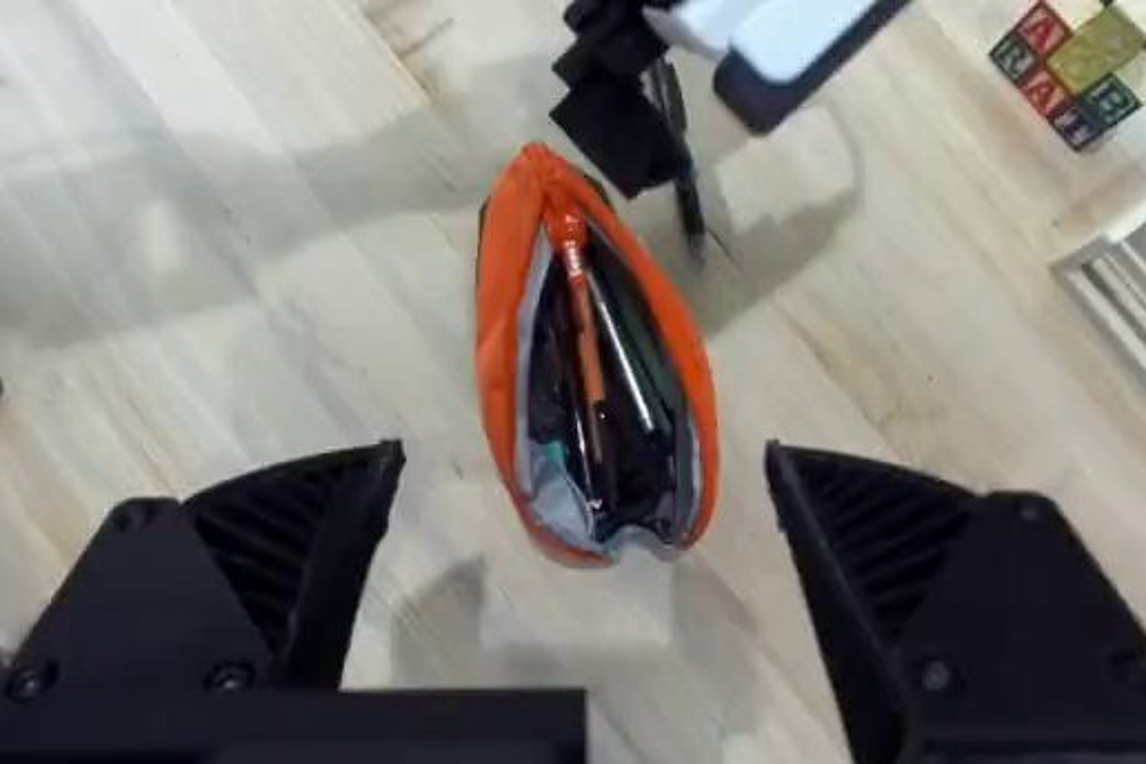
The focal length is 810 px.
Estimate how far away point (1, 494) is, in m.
0.429
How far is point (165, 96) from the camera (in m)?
0.484
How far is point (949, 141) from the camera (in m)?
0.536
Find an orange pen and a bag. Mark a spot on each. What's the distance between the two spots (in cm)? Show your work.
Orange pen: pixel (571, 289), depth ≈ 40.9 cm
Bag: pixel (600, 354), depth ≈ 43.9 cm
Gap across the image ≈ 3.5 cm
Depth gap = 43.9 − 40.9 = 3.0 cm
Total distance = √(gap across the image² + depth gap²) = √(3.5² + 3.0²) = 4.6 cm
